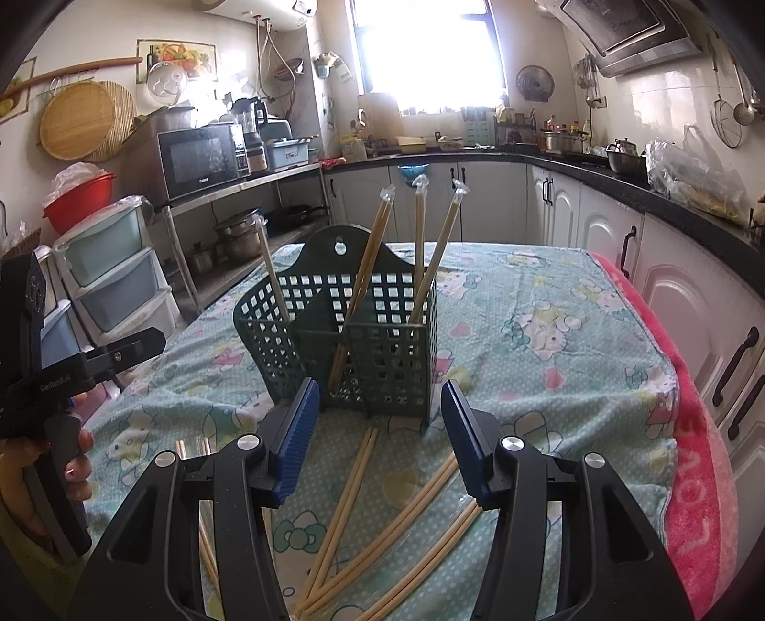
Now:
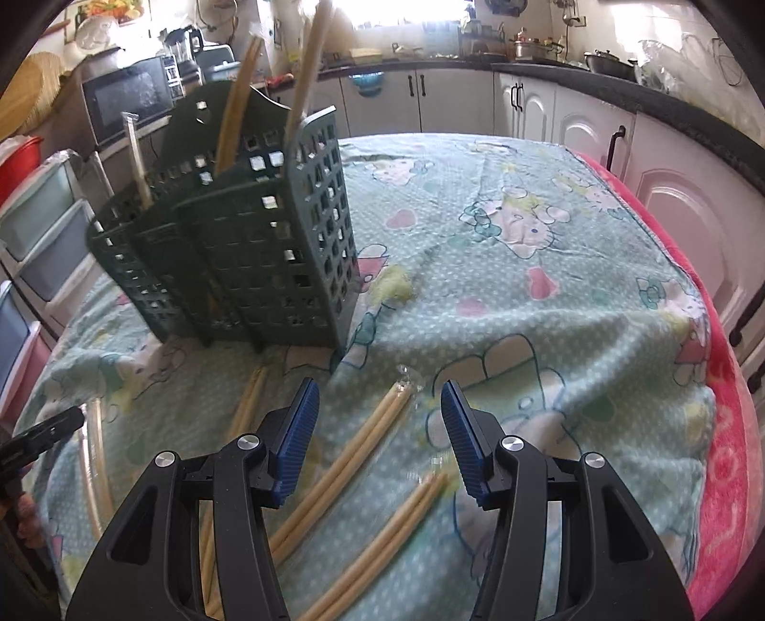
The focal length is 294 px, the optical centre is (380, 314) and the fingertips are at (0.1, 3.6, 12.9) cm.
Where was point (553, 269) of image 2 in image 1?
[563, 368]
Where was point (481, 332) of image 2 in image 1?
[513, 410]
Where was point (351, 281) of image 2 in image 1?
[432, 376]
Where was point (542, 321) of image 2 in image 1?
[551, 403]
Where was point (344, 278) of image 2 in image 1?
[432, 375]
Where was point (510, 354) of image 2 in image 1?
[530, 422]
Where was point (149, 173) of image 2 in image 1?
[279, 272]
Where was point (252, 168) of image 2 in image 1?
[374, 295]
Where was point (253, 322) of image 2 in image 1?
[371, 398]
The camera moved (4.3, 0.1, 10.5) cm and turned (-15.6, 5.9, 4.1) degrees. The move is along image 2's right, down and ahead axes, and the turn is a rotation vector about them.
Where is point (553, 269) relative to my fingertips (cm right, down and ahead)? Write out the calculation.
In image 1: (563, 368)
Lens distortion: too large to triangulate
Depth by eye ≈ 19.3 cm
Right of the camera ≈ 13.1 cm
Down from the camera ≈ -3.4 cm
Offset = (right, down, depth) − fingertips = (13.1, -3.4, 19.3) − (0.1, 3.6, 12.9) = (13.0, -7.0, 6.4) cm
Between the fingers? no
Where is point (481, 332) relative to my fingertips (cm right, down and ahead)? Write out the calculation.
In image 1: (513, 410)
Lens distortion: too large to triangulate
Depth by eye ≈ 15.3 cm
Right of the camera ≈ 5.5 cm
Down from the camera ≈ 1.0 cm
Offset = (right, down, depth) − fingertips = (5.5, 1.0, 15.3) − (0.1, 3.6, 12.9) = (5.4, -2.6, 2.4) cm
Between the fingers? no
